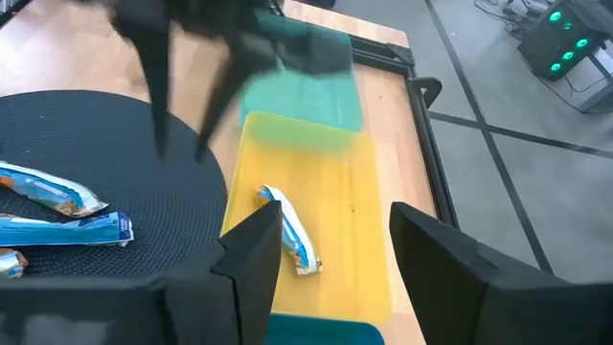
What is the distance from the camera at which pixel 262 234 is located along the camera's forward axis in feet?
0.268

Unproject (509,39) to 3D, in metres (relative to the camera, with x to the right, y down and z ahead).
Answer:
(2.193, -1.412, 3.275)

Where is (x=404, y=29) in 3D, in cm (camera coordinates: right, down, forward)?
(91.0, -128.9, 278.2)

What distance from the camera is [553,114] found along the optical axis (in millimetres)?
2579

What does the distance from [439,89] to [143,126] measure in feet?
1.877

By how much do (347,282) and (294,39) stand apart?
0.991ft

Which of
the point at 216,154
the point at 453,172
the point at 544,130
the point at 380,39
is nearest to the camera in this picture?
the point at 216,154

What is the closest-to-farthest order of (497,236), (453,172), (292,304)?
1. (292,304)
2. (497,236)
3. (453,172)

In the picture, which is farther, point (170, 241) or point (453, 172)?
point (453, 172)

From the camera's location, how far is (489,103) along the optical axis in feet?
7.973

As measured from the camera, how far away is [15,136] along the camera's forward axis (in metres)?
0.384

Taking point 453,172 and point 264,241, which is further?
point 453,172

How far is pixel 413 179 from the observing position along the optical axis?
0.523m

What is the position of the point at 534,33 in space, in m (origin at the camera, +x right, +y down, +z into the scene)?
(2.341, -1.406, 3.102)

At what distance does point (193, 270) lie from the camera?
0.064 metres

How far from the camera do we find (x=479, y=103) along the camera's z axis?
2.378 metres

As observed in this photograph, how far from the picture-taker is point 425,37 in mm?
2794

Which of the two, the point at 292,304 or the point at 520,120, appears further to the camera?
the point at 520,120

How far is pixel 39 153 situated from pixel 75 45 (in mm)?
225

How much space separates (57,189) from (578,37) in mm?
3739

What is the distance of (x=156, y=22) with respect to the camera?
6.26 inches

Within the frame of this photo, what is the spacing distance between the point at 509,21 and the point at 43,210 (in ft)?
14.865

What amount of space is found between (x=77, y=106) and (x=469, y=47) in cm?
330.3
